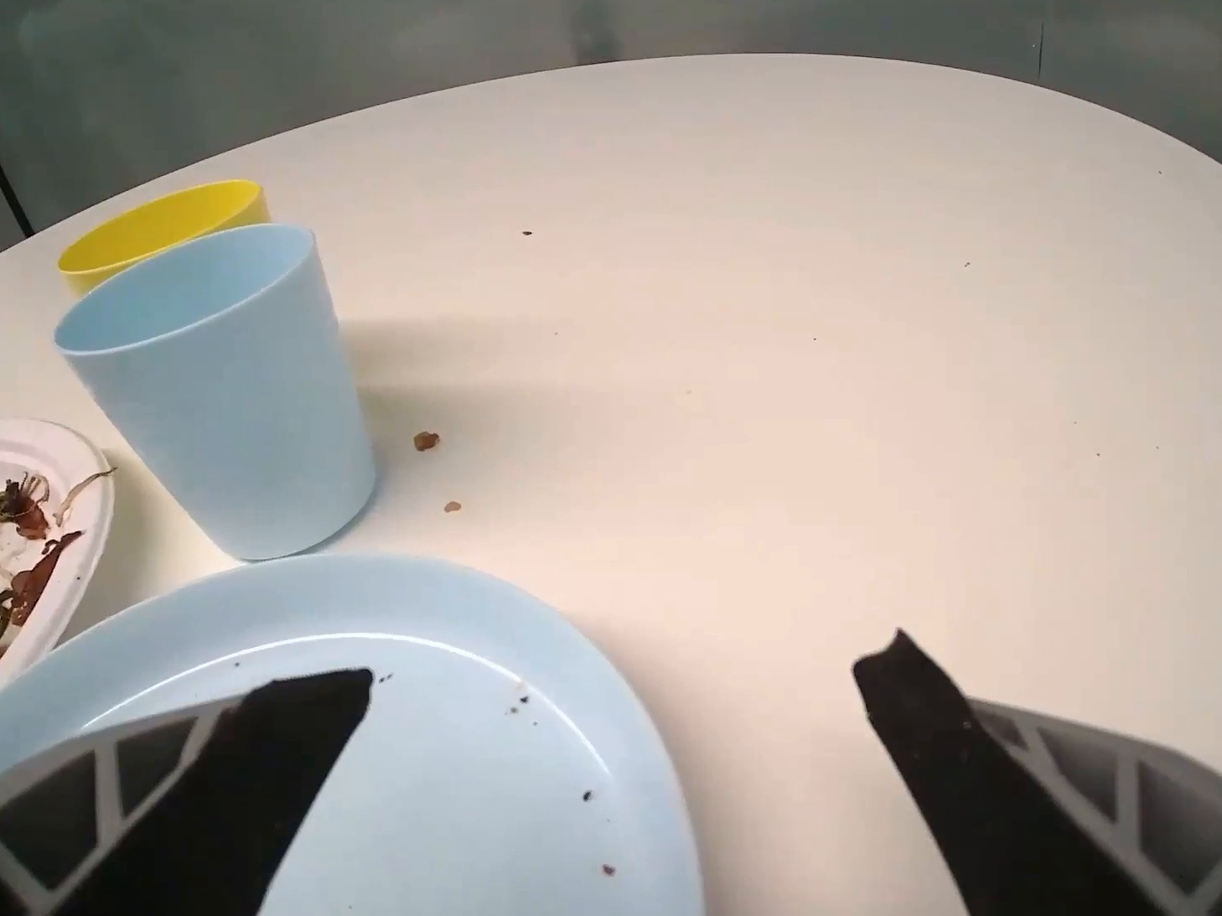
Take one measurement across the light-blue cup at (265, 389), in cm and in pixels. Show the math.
Physical size ≈ 6.4 cm
Endpoints: (119, 430), (348, 367)
Apparent size = √((348 − 119)² + (430 − 367)²) = 238 px
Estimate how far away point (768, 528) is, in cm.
22.3
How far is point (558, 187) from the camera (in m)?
0.48
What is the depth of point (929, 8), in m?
0.70
